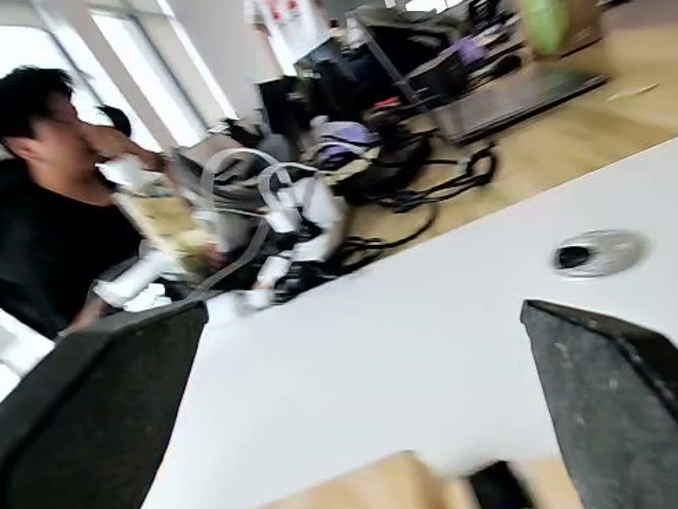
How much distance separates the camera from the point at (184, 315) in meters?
0.089 metres

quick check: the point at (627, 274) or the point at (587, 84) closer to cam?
the point at (627, 274)

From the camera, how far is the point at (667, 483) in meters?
0.050 metres

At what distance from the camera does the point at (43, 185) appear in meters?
1.066 metres

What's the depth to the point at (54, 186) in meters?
1.067 metres

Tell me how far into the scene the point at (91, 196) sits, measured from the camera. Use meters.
1.110 metres

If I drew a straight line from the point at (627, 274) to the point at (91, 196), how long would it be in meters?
1.188 metres

